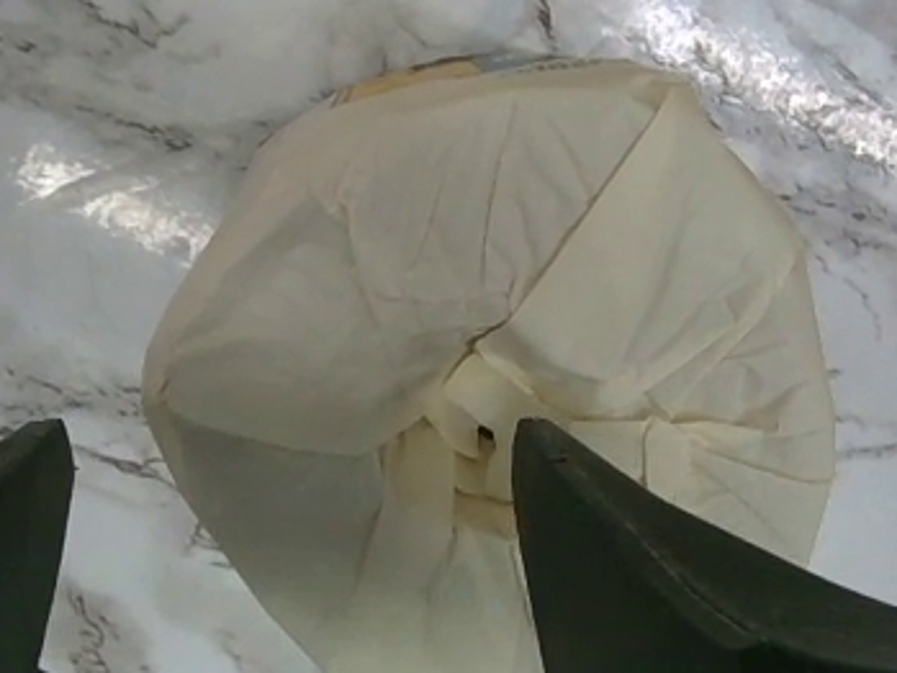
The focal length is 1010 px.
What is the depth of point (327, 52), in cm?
25.6
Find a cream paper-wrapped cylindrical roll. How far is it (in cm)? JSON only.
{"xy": [466, 250], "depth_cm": 15.3}
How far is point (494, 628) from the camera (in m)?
0.173
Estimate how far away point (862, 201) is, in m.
0.257
